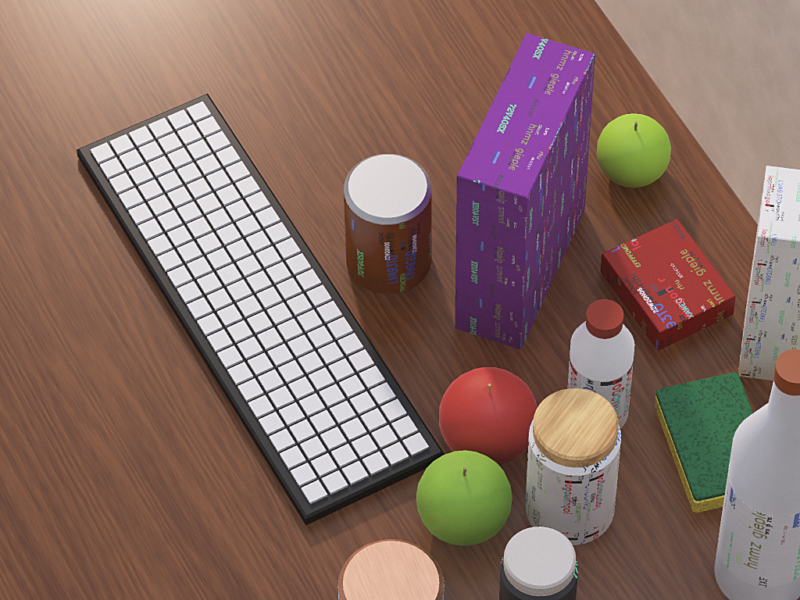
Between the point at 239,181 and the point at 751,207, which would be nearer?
the point at 239,181

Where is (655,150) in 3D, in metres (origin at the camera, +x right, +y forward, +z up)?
(0.221, 2.805, 0.130)

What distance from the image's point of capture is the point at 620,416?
2.69m

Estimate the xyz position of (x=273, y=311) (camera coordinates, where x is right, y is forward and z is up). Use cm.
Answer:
(-10.8, 275.4, -1.0)

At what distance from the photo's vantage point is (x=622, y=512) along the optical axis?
8.721 feet

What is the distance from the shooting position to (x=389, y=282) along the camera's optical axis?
2764 mm

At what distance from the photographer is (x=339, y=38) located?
2945mm

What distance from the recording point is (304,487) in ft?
8.71

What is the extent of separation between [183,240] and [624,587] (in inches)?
19.64

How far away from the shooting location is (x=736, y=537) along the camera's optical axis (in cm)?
253.4

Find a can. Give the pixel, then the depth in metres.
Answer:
(388, 223), 2.695 metres

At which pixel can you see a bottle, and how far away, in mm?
(603,356), 2611 mm

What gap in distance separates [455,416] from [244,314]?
8.93 inches

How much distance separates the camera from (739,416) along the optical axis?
268.0 cm

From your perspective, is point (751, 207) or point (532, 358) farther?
point (751, 207)

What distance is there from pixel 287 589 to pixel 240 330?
0.808 ft

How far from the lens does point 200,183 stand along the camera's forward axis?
283.2cm

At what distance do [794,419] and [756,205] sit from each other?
4.160 feet
